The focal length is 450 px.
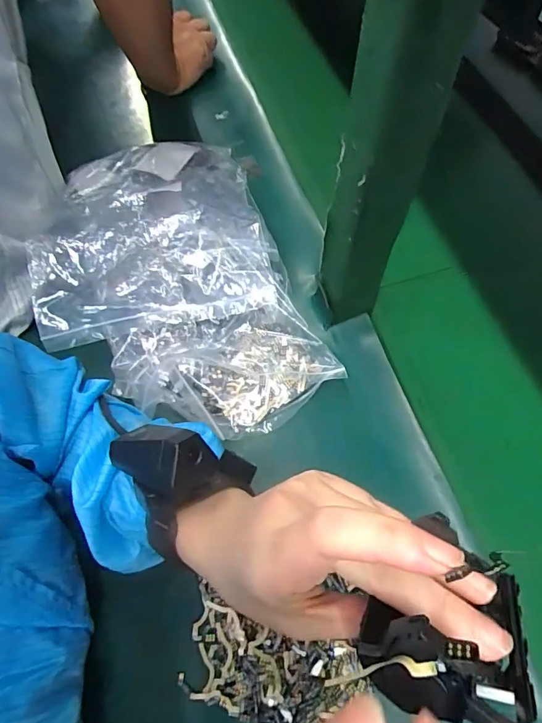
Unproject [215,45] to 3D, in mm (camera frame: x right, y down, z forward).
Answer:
(-88, -497, 701)

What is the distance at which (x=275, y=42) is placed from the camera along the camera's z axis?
1.13 meters

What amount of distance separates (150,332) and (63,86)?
21.77 inches

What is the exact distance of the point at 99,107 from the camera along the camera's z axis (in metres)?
0.68

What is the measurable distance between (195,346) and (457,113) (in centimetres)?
46.8

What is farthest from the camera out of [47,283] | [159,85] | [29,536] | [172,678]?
[159,85]

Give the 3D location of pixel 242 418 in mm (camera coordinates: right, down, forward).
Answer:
(-27, 55, 428)

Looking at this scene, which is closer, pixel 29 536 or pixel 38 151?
pixel 29 536

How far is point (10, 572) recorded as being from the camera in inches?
9.87

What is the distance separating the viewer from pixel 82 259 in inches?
17.26

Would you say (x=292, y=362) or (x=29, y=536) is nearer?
(x=29, y=536)

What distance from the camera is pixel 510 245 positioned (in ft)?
2.08

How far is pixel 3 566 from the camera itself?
9.72 inches

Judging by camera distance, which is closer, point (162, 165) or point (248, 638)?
point (248, 638)

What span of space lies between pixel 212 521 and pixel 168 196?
352 millimetres

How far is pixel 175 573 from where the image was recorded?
36.9cm

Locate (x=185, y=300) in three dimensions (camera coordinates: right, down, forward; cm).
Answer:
(-8.1, -5.8, 42.2)

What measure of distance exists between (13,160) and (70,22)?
24.46 inches

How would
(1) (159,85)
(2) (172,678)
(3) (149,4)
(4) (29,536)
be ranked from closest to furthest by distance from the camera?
(4) (29,536)
(2) (172,678)
(3) (149,4)
(1) (159,85)

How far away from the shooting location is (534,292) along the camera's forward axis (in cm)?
59.8

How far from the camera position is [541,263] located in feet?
1.98

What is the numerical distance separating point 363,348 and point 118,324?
243 millimetres

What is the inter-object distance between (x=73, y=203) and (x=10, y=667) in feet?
1.34
